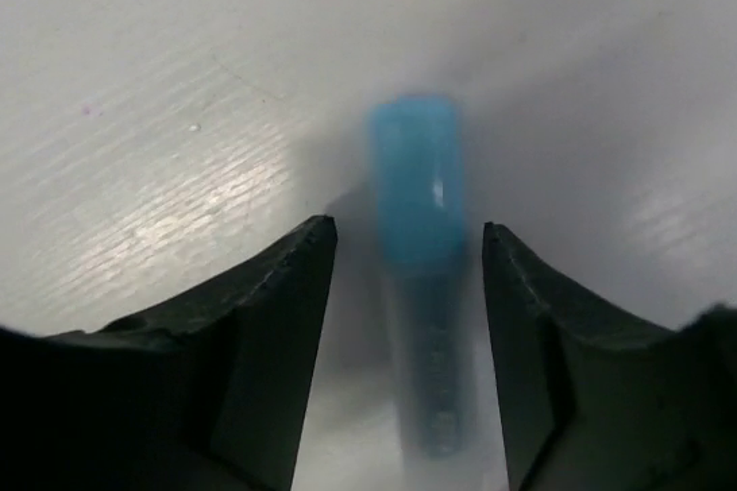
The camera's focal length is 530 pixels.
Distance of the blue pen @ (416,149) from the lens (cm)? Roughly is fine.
It's roughly 15cm from the lens.
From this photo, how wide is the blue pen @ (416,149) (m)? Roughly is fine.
I'd say 0.02m.
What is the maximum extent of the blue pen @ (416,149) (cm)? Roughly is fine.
That's around 11cm.
